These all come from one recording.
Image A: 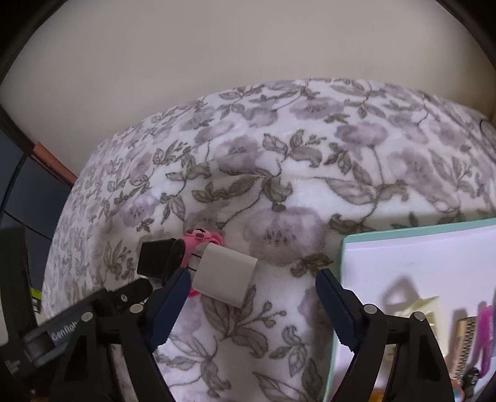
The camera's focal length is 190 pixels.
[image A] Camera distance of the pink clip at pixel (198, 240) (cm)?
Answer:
14.7
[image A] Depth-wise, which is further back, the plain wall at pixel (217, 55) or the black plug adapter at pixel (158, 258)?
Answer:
plain wall
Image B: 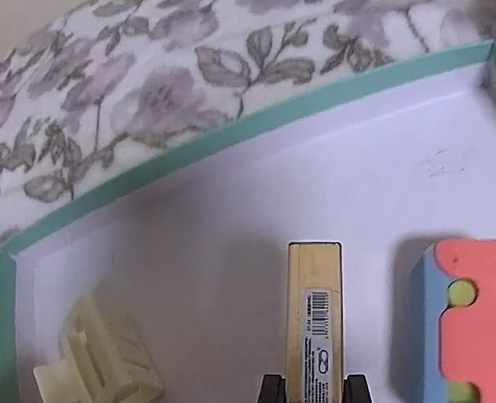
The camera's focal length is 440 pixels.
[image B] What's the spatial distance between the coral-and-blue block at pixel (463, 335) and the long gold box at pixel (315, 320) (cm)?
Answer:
5.9
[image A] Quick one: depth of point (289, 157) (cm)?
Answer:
19.8
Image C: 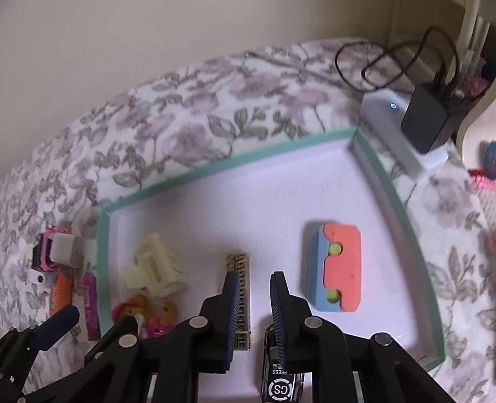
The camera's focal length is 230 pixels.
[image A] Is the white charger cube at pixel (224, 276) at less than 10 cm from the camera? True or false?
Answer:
False.
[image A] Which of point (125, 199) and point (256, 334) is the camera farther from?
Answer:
point (125, 199)
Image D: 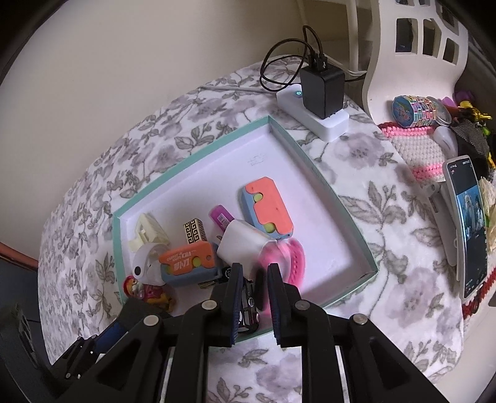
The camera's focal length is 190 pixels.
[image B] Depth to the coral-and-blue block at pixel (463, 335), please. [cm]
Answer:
12.8
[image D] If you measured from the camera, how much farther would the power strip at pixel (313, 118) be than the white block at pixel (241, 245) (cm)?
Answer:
4.7
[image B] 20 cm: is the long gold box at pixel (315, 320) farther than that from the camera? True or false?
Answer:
False.
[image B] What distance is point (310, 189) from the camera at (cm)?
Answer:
19.9
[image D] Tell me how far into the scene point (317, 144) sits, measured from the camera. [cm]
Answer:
23.2
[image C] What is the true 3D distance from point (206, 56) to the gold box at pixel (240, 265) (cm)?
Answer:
38.1
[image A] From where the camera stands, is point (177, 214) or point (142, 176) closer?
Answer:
point (177, 214)
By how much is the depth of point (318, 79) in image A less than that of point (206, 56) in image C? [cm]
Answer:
11.2
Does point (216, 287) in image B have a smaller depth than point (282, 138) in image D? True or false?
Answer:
True.
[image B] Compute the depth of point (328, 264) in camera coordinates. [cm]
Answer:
11.9
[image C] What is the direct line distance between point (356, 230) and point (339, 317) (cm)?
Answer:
7.2
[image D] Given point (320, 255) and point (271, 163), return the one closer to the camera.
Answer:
point (320, 255)
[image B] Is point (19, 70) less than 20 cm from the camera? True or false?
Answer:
False.
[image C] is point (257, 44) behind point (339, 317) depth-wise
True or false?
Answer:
True.
